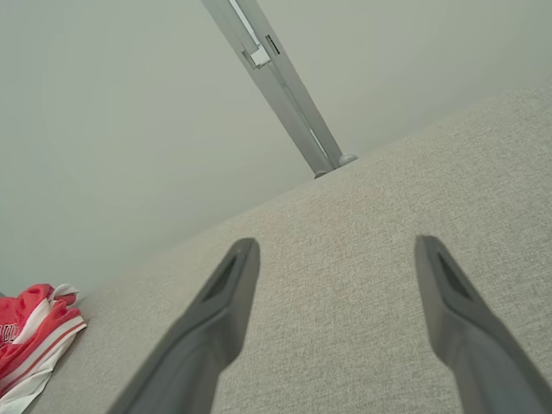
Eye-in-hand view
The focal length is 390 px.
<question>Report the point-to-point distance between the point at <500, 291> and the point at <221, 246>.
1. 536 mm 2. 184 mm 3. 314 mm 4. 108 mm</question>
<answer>3.</answer>
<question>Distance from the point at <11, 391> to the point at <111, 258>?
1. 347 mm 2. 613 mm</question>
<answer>2.</answer>
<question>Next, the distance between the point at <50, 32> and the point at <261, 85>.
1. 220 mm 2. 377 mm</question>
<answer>2.</answer>
